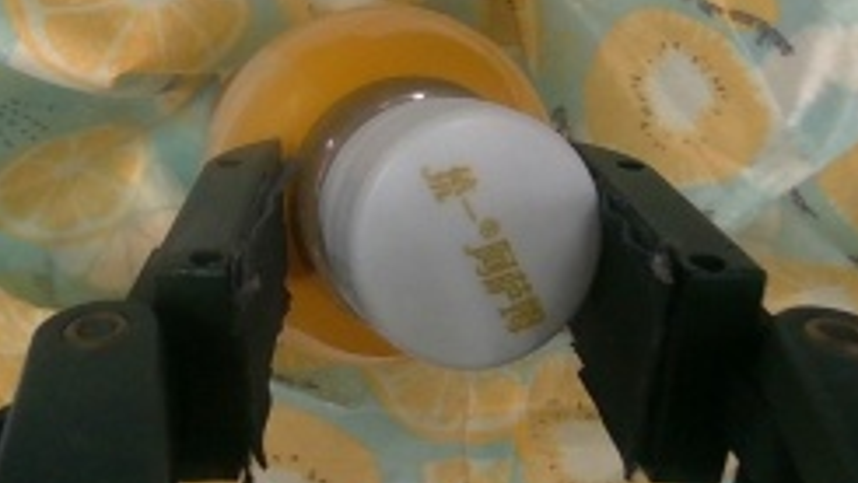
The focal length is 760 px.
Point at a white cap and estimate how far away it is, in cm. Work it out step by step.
Position in the image: (457, 187)
Endpoints: (458, 99), (458, 365)
Size in pixels = 365 − 99 = 266 px
True size ≈ 3.1 cm
Distance = focal length × true size / size in pixels = 760 × 3.1 / 266 = 8.9 cm
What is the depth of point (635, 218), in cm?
8.7
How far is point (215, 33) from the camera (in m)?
0.157
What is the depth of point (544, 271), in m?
0.090
